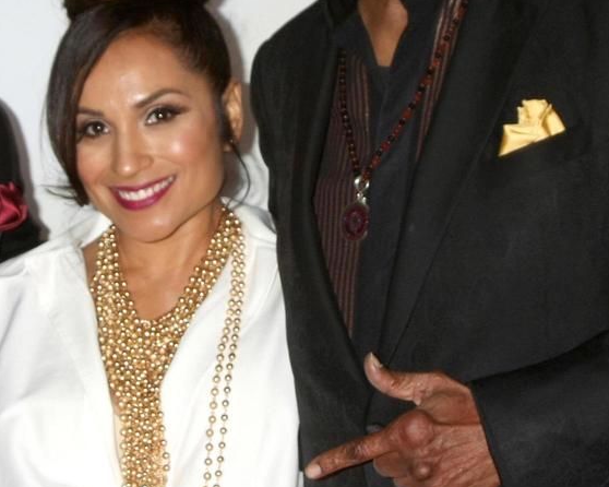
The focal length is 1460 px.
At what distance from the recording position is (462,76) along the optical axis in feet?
6.80

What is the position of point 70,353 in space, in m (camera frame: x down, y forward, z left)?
(0.18, 2.43, 0.39)

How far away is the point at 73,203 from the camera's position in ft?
10.9

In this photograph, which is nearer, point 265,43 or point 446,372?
point 446,372

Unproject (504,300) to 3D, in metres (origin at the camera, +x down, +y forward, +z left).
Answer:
(0.08, 2.01, -0.27)

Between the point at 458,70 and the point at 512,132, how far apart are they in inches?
4.9

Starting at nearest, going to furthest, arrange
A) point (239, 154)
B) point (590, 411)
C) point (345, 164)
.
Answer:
point (590, 411), point (345, 164), point (239, 154)

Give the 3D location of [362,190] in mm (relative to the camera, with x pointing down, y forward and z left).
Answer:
(-80, 2212, -87)

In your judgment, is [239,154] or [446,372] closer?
[446,372]

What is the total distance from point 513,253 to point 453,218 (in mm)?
94

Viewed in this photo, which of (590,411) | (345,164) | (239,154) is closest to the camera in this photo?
(590,411)

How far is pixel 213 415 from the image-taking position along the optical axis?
7.68ft

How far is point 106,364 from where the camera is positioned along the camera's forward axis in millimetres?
2445

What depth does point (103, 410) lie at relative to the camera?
7.77 ft

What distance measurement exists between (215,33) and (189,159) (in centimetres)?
26

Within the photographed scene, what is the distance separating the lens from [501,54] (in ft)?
6.80

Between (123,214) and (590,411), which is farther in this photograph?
(123,214)

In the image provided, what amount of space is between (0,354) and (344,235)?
25.6 inches

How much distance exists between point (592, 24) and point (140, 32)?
817mm

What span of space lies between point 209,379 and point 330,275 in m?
0.30

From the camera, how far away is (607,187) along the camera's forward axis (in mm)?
1986

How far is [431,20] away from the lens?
226cm

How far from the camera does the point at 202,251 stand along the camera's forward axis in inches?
101
